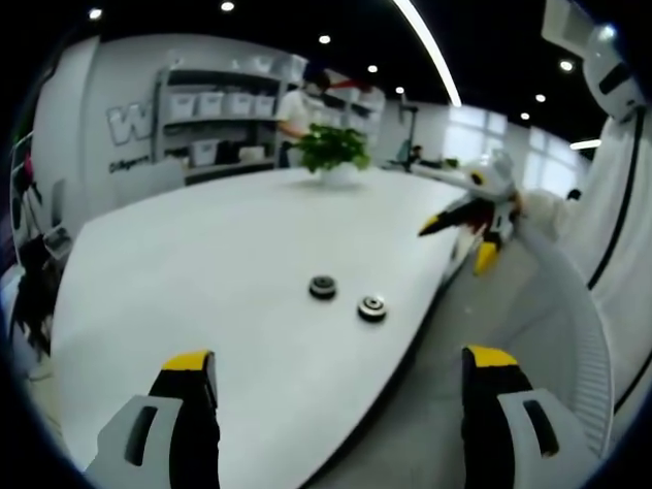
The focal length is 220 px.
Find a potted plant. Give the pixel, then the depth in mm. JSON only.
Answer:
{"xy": [332, 153], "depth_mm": 899}

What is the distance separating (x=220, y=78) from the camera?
67.89 inches

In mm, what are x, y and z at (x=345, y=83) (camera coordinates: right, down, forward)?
(337, -3155, 3431)

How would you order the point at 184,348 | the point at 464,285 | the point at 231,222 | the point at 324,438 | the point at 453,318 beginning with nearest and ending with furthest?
the point at 324,438
the point at 184,348
the point at 453,318
the point at 464,285
the point at 231,222

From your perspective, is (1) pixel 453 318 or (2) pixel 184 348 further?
(1) pixel 453 318

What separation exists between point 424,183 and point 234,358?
170.0cm

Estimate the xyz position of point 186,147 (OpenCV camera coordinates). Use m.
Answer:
(-1.719, -1.201, 2.102)

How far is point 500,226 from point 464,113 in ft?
17.631

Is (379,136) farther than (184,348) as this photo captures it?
Yes

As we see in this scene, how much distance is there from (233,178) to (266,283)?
0.997m

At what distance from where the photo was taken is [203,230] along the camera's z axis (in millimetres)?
512

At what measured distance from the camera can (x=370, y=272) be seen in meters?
0.401

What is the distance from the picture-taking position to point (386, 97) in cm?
442.0

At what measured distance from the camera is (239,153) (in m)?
2.318

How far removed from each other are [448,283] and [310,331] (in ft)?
0.969

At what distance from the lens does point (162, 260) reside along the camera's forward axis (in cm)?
37.4

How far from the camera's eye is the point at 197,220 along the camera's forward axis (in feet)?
1.890

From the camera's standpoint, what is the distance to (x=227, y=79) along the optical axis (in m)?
1.798
